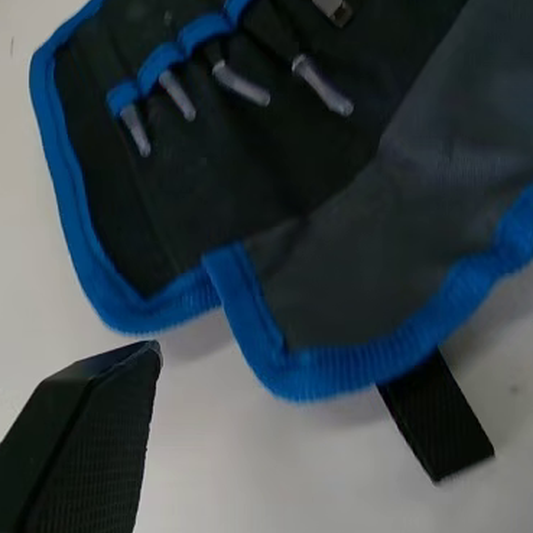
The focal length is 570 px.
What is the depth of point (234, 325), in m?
0.131
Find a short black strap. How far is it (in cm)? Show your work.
Position in the image: (436, 421)
Endpoints: (404, 437), (467, 402)
Size in pixels = sqrt((467 - 404)^2 + (437 - 402)^2) = 72 px
Physical size: about 1.5 cm
Depth = focal length * physical size / size in pixels = 570 * 1.5 / 72 = 11.9 cm
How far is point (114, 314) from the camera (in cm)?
16.1
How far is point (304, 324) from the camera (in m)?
0.126
